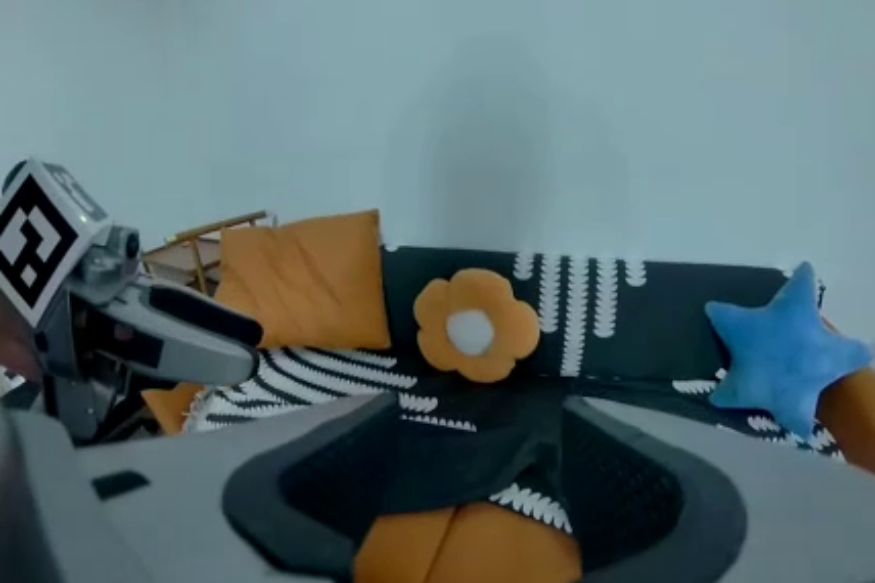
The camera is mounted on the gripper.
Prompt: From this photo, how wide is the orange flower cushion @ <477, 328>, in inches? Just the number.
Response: 11.0

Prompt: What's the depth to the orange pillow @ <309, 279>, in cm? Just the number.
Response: 77.0

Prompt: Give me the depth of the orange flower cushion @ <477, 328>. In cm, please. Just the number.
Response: 71.9

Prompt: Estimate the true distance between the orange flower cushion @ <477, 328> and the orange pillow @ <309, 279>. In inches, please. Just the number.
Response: 18.7

